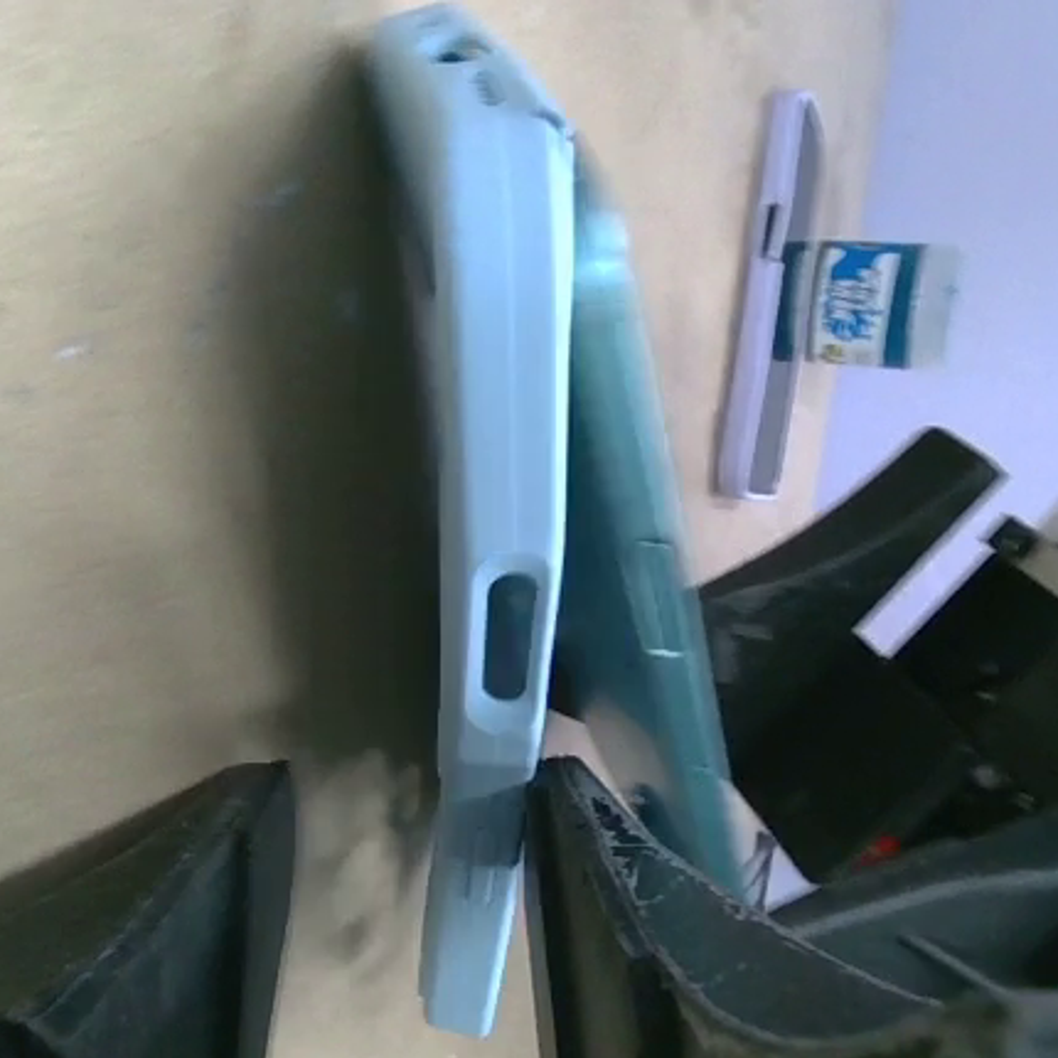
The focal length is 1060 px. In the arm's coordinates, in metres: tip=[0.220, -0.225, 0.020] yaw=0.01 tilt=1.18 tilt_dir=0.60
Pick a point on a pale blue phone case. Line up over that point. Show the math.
Pale blue phone case: pixel (503, 493)
Where the gripper would land: (287, 751)
Error right in the picture ≈ -0.018 m, ignoring height (the point only appears right of the landing spot because of the viewpoint)
Error up in the picture ≈ 0.045 m
Picture right, in the arm's axes = (cos(yaw), sin(yaw)) = (cos(0.01), sin(0.01)) = (1.000, 0.010)
Picture up, in the arm's axes = (-sin(yaw), cos(yaw)) = (-0.010, 1.000)
Move = error right × picture right + error up × picture up = -0.018 × (1.000, 0.010) + 0.045 × (-0.010, 1.000) = (-0.018, 0.045) m
Goal = tip + move = (0.220, -0.225) + (-0.018, 0.045) = (0.202, -0.180) m
Distance to move = √((-0.018)² + 0.045²) = 0.048 m
Already lined up (within 0.02 m)? 0.048 ≥ 0.02, so no
